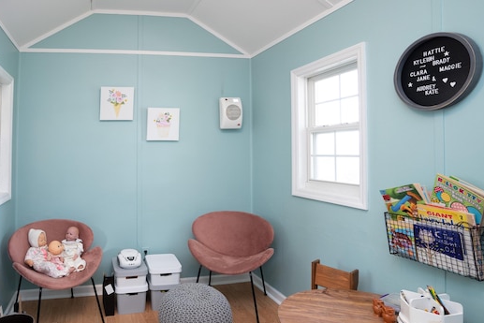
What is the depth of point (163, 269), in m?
3.139
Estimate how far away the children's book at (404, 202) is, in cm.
187.2
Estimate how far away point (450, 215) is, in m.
1.645
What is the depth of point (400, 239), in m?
1.907
